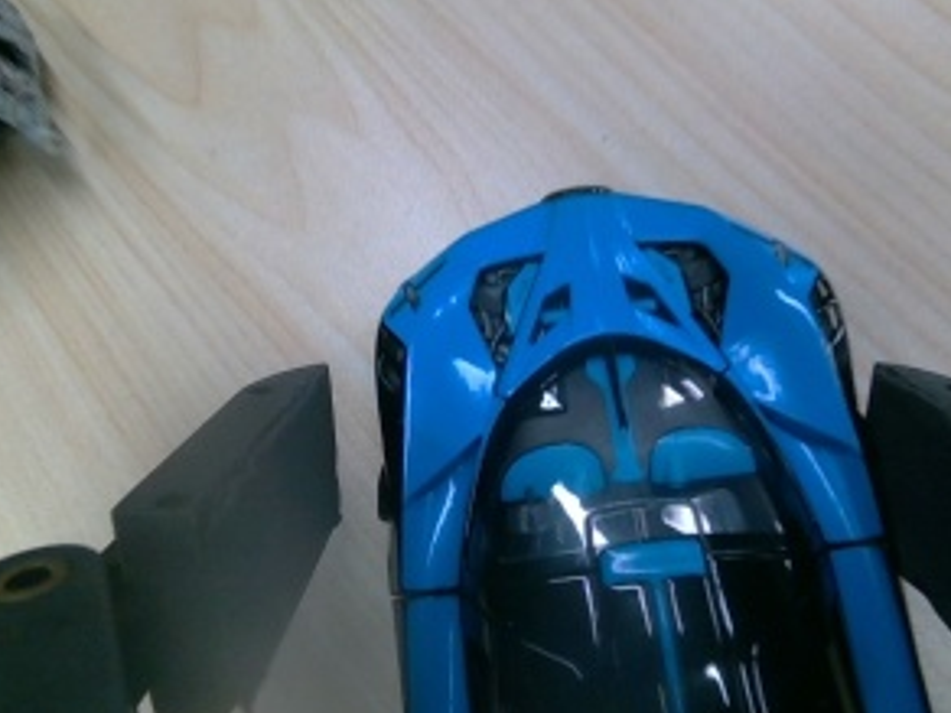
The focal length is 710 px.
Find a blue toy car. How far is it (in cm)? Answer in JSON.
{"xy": [646, 581], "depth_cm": 7.3}
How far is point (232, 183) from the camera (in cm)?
14.3
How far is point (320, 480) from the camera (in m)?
0.090
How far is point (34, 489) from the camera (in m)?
0.123
